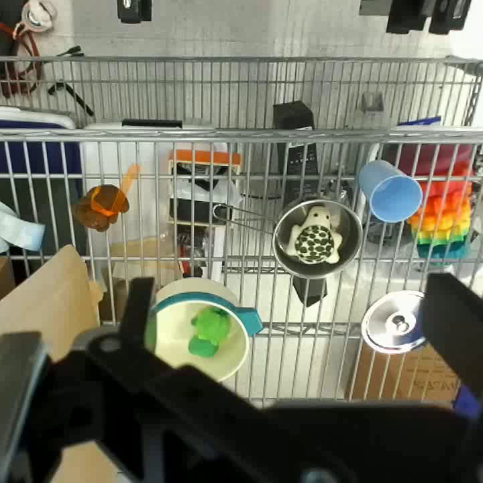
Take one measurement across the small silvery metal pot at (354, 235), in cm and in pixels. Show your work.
True size ≈ 7.9 cm
Edge pixels: (286, 205), (291, 273)
Size in the image = √((291 − 286)² + (273 − 205)²) = 68 px
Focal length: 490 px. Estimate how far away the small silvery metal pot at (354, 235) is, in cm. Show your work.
Depth = focal length × true size ÷ size in the image = 490 × 7.9 ÷ 68 = 56.9 cm
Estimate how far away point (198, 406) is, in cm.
8.7
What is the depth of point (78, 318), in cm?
59.1
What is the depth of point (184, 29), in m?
1.17
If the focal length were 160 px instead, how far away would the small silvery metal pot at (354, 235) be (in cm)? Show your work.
Depth = focal length × true size ÷ size in the image = 160 × 7.9 ÷ 68 = 18.6 cm
